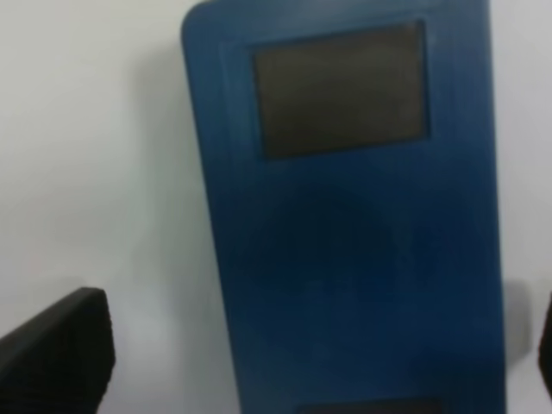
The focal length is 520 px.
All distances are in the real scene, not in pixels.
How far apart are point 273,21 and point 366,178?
0.104 feet

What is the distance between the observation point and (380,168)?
94 mm

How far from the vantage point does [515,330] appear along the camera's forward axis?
11.8 cm

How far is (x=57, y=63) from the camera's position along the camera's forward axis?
126 mm

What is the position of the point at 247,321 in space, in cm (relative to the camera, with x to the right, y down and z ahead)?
(-0.5, 2.3, 10.2)

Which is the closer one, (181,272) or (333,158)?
(333,158)

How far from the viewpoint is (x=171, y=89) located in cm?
12.2

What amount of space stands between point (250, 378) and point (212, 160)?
4.4cm

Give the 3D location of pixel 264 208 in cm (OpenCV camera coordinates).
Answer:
(-0.2, 0.1, 9.7)

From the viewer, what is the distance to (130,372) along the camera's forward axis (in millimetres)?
134

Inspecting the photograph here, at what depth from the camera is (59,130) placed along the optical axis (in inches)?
5.04

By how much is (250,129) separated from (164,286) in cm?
5.3

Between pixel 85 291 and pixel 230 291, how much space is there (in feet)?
0.121

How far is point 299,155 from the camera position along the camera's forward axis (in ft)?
0.311

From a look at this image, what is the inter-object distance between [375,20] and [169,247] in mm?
71

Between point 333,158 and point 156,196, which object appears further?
point 156,196

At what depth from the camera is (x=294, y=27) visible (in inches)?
3.57

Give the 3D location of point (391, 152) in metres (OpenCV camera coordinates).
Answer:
(0.021, -0.009, 0.093)

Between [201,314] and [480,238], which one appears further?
[201,314]

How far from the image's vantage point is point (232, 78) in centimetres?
9.3

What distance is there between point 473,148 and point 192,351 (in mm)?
81
